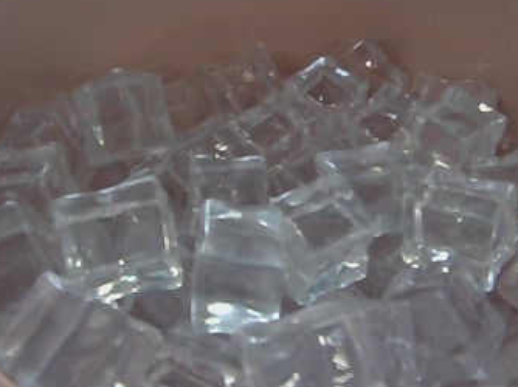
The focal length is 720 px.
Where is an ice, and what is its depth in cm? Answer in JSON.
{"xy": [140, 260], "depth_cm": 17.4}
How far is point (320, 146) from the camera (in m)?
0.230
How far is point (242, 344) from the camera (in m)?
0.157
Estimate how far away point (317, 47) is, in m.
0.262
